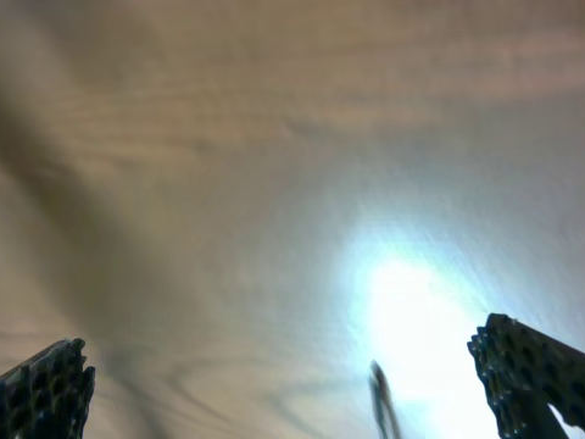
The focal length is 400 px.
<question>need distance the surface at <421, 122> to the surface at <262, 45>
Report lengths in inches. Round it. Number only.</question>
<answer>4</answer>
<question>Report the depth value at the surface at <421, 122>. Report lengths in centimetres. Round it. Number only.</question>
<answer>23</answer>
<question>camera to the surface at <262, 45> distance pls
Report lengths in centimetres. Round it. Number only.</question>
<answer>26</answer>
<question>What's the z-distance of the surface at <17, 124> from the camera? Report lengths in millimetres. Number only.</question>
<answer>364</answer>
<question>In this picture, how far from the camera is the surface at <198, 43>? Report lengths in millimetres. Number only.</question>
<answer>271</answer>
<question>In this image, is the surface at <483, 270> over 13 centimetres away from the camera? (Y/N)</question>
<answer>Y</answer>
